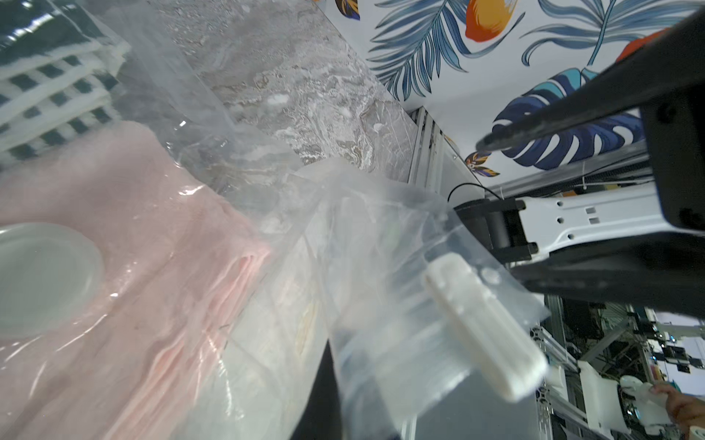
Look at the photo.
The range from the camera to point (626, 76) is 6.8 centimetres.
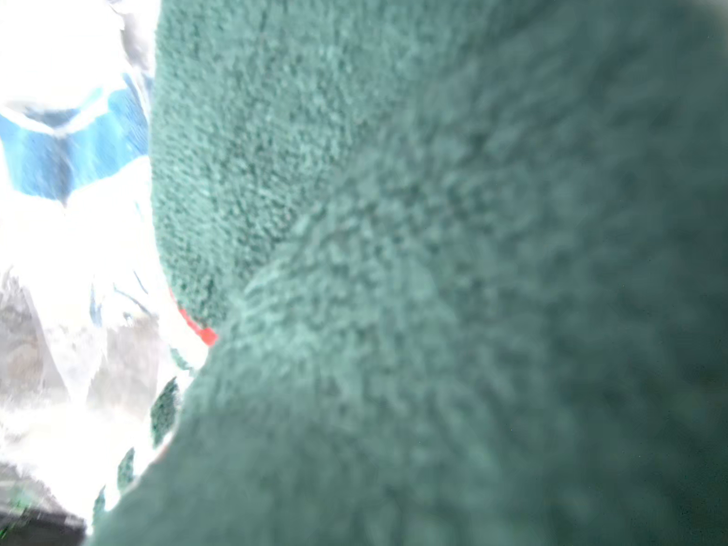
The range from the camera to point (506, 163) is 6.5 centimetres.
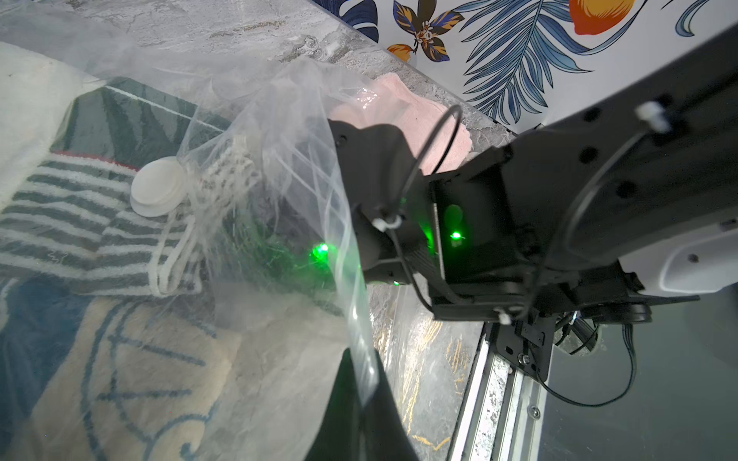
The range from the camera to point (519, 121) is 50.8 centimetres.
